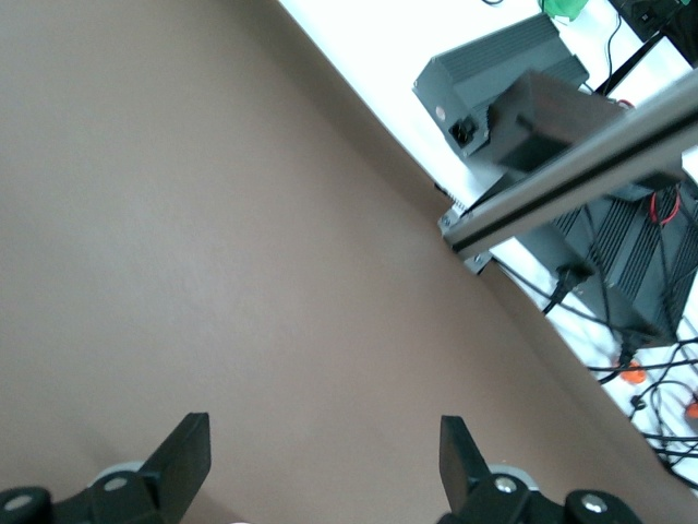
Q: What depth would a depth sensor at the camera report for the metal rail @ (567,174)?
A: Its depth is about 32.3 cm.
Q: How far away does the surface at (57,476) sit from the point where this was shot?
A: It's roughly 31.1 cm from the lens.
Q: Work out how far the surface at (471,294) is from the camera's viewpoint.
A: Its depth is about 47.5 cm.
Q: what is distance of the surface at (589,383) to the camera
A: Roughly 50.0 cm.
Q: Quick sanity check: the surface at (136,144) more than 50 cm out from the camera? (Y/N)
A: N
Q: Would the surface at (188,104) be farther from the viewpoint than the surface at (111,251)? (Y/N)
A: Y
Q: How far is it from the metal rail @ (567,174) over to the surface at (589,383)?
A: Roughly 29.9 cm.
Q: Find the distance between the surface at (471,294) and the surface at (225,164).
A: Roughly 29.8 cm.
